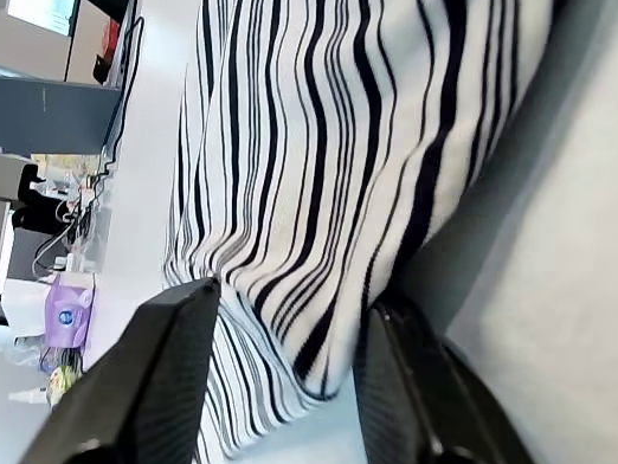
Question: I'd like the distance from the camera to the purple packet seen at (68,320).
A. 112.1 centimeters B. 62.1 centimeters
Answer: B. 62.1 centimeters

Question: For this image, determine the depth of the dark flat screen seen at (42,114).
A. 32.8 centimeters B. 15.0 centimeters C. 71.5 centimeters D. 6.9 centimeters
Answer: C. 71.5 centimeters

Question: in the picture how much farther away the spot at pixel (266,304) is than the spot at pixel (386,169)
Answer: 2.1 centimeters.

